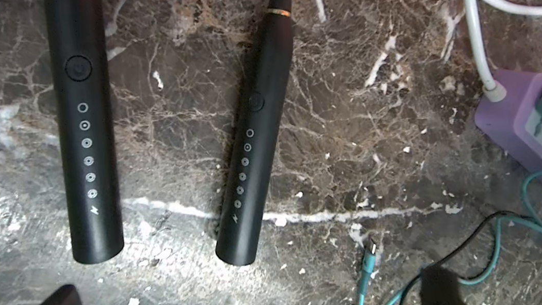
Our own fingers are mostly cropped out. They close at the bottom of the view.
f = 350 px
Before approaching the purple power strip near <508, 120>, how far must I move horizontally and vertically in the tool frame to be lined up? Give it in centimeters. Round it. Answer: 20cm to the right, 4cm down
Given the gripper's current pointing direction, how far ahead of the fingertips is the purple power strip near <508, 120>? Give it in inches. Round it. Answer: 7in
